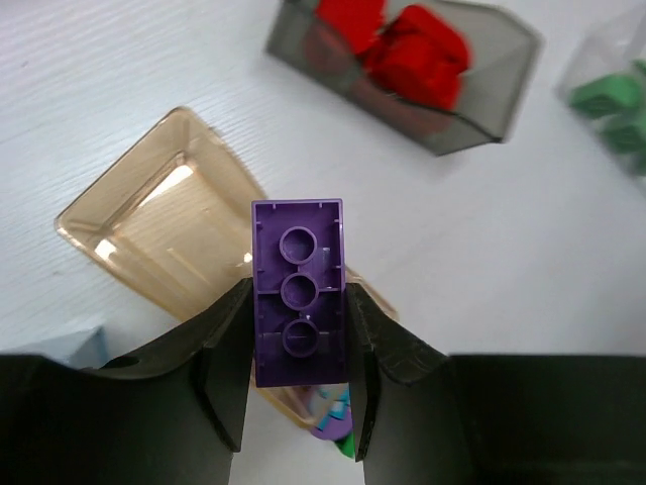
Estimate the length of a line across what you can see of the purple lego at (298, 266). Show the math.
Physical size ≈ 6.4 cm
Edge pixels: (297, 200), (301, 384)
Apparent size = √((301 - 297)² + (384 - 200)²) = 184 px
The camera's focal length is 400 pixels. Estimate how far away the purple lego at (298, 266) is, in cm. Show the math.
Depth = focal length · physical size / apparent size = 400 · 6.4 / 184 = 13.9 cm
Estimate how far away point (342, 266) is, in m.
0.14
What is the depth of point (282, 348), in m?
0.14
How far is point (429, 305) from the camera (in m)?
0.31
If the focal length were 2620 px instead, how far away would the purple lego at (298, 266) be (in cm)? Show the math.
Depth = focal length · physical size / apparent size = 2620 · 6.4 / 184 = 91.1 cm
